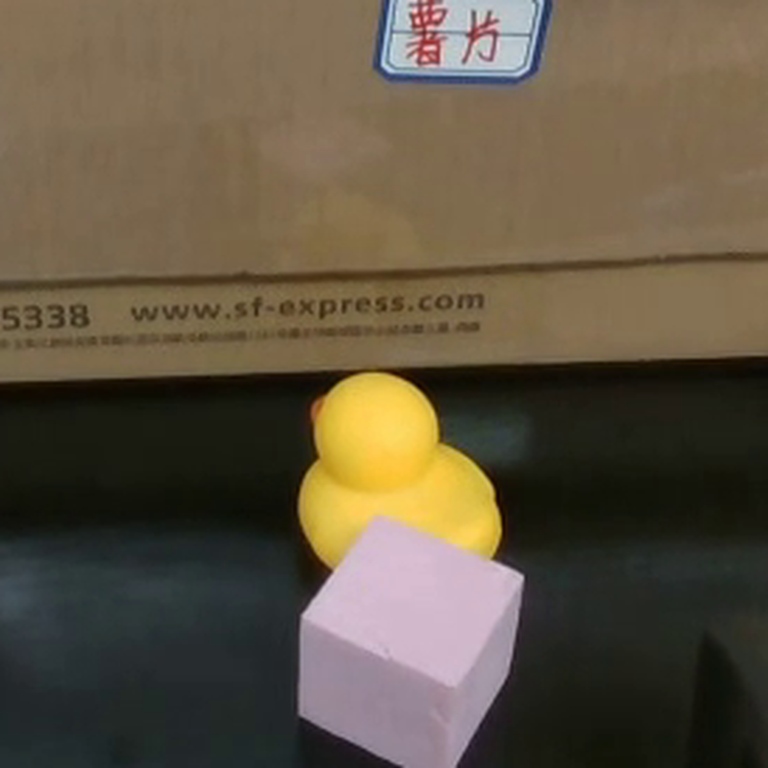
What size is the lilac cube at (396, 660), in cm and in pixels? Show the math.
Actual size ~ 5.0 cm
Opposite edges: (355, 744), (454, 546)
Size in the image = sqrt((454 - 355)**2 + (744 - 546)**2) = 221 px
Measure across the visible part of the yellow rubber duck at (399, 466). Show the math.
Actual size ~ 4.0 cm
Opposite edges: (310, 473), (469, 462)
Size in the image = sqrt((469 - 310)**2 + (473 - 462)**2) = 159 px
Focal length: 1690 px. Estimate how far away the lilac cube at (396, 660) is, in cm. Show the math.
Distance = focal length * actual size / size in the image = 1690 * 5.0 / 221 = 38.2 cm
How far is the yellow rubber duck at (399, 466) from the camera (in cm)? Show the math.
Distance = focal length * actual size / size in the image = 1690 * 4.0 / 159 = 42.5 cm
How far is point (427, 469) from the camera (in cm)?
41.6
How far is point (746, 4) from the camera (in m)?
0.40
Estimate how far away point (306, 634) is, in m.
0.37
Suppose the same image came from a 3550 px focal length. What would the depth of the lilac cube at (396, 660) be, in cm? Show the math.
Distance = focal length * actual size / size in the image = 3550 * 5.0 / 221 = 80.3 cm
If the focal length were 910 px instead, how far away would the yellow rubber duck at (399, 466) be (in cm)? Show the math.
Distance = focal length * actual size / size in the image = 910 * 4.0 / 159 = 22.9 cm
